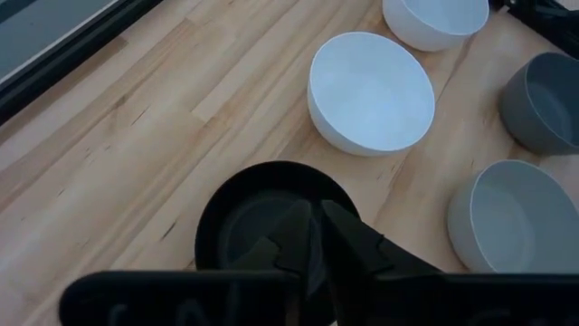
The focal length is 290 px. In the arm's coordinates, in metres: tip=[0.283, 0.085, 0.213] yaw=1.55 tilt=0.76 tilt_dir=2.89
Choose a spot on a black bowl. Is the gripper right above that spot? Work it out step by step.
Black bowl: pixel (244, 217)
Spot straight below the gripper: (256, 261)
Offset right in the picture ≈ -0.016 m
Offset up in the picture ≈ 0.044 m
Picture right, in the arm's axes = (cos(yaw), sin(yaw)) = (cos(1.55), sin(1.55)) = (0.021, 1.000)
Picture up, in the arm's axes = (-sin(yaw), cos(yaw)) = (-1.000, 0.021)
Move = offset right * picture right + offset up * picture up = -0.016 * (0.021, 1.000) + 0.044 * (-1.000, 0.021) = (-0.044, -0.015) m
New position = tip + move = (0.283, 0.085) + (-0.044, -0.015) = (0.239, 0.070) m
Length of the move = sqrt((-0.044)^2 + (-0.015)^2) = 0.046 m
Lined up (within 0.02 m)? 0.046 >= 0.02, so no
